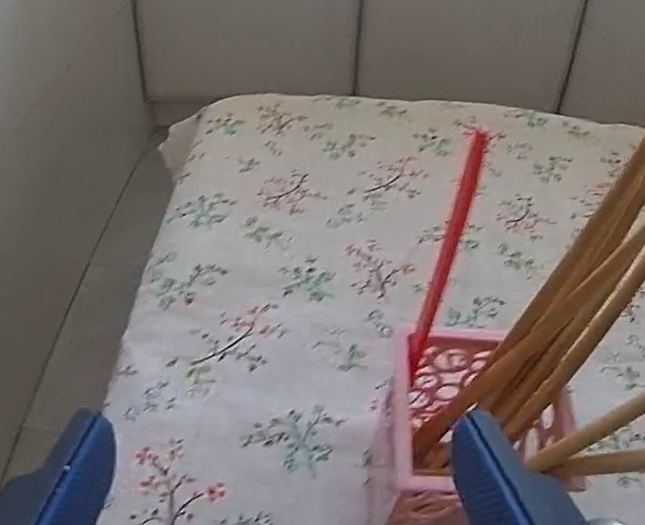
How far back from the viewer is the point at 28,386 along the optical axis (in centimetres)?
63.0

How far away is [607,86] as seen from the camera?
37.75 inches

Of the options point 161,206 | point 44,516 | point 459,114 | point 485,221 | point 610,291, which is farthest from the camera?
point 161,206

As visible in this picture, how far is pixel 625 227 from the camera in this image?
21.5cm

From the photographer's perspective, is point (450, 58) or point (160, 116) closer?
point (450, 58)

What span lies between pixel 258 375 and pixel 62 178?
19.83 inches

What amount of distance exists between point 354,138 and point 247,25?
505mm

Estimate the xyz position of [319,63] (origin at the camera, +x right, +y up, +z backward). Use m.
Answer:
(-0.003, 0.341, -0.963)

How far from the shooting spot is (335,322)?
373 mm

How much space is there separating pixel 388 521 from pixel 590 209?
1.199 feet

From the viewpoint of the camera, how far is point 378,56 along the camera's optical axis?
950 millimetres

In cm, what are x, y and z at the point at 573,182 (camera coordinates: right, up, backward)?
(23.5, 7.4, -50.4)

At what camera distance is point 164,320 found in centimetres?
36.3

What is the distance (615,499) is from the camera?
11.20 inches

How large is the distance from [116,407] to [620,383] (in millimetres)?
320

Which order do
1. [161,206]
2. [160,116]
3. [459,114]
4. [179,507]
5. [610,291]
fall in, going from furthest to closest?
[160,116], [161,206], [459,114], [179,507], [610,291]

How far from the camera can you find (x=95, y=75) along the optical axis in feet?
2.54

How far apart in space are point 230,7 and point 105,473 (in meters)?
0.93

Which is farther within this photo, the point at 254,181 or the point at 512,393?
the point at 254,181

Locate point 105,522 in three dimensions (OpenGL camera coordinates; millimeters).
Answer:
(-108, -131, -257)

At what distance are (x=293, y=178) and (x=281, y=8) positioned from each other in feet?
1.78

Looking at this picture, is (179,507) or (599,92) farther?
(599,92)

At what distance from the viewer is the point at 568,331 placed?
0.22m
